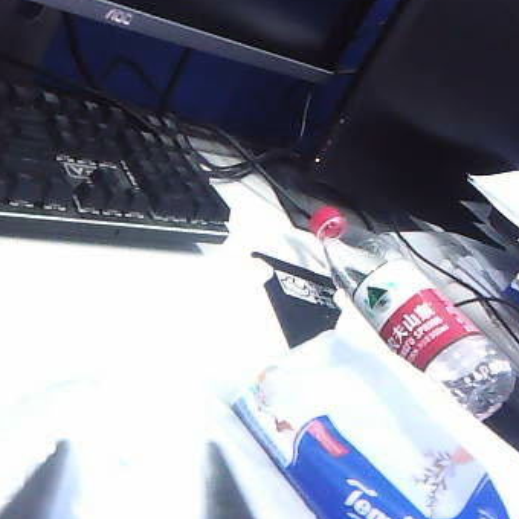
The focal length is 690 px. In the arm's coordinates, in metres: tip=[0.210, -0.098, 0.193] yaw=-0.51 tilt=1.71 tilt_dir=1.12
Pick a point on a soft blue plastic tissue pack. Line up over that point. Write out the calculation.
Soft blue plastic tissue pack: at (376, 498)
Where the gripper would land: below the picture
Gap right in the picture ≈ 0.163 m
Gap up in the picture ≈ 0.186 m
Picture right, in the arm's axes = (cos(yaw), sin(yaw)) = (cos(-0.51), sin(-0.51)) = (0.873, -0.488)
Picture up, in the arm's axes = (-sin(yaw), cos(yaw)) = (0.488, 0.873)
Move = gap right × picture right + gap up × picture up = 0.163 × (0.873, -0.488) + 0.186 × (0.488, 0.873) = (0.233, 0.083) m
Target = tip + move = (0.210, -0.098) + (0.233, 0.083) = (0.443, -0.015) m
Length of the move = √(0.233² + 0.083²) = 0.247 m
Lined up before moving (within 0.02 m)? 0.247 ≥ 0.02, so no
